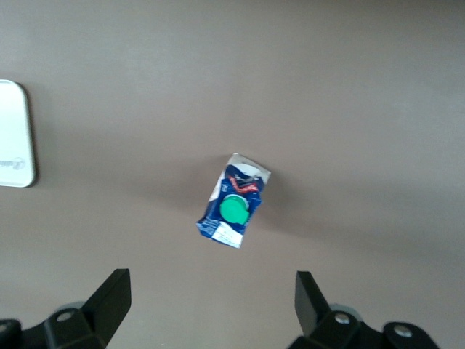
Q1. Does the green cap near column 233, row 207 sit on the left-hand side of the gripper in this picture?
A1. No

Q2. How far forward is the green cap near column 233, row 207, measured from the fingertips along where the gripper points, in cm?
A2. Roughly 17.3 cm

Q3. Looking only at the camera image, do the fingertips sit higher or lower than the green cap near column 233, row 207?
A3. Lower

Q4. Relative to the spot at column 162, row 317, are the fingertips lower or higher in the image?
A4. Higher

